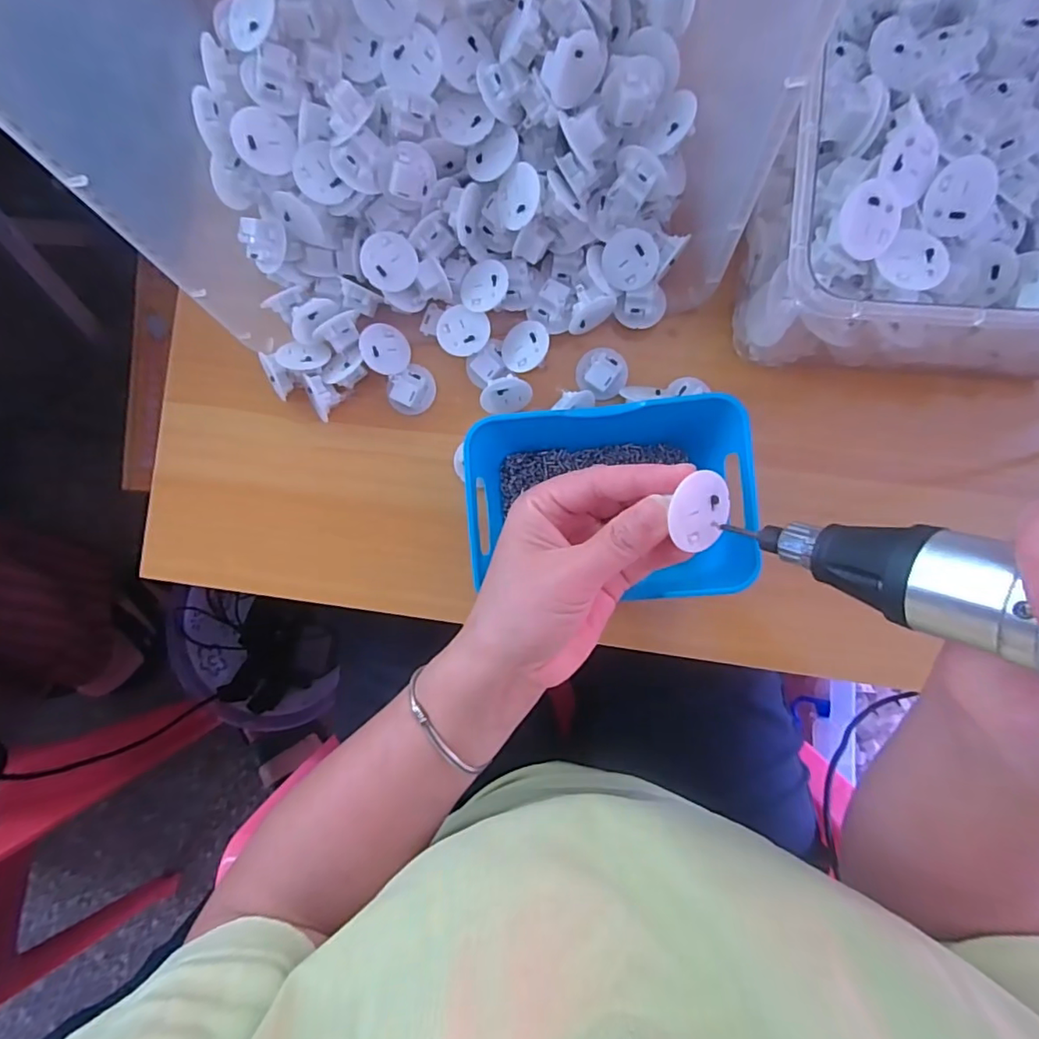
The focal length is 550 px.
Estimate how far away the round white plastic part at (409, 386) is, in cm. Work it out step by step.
Edge pixels: (411, 363), (411, 416)
Actual size ≈ 3.5 cm
Size in the image = 416 − 363 = 53 px
Distance = focal length × actual size / size in the image = 550 × 3.5 / 53 = 36.3 cm
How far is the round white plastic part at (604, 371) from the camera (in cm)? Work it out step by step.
Edge pixels: (602, 347), (602, 402)
Actual size ≈ 3.5 cm
Size in the image = 402 − 347 = 55 px
Distance = focal length × actual size / size in the image = 550 × 3.5 / 55 = 35.0 cm
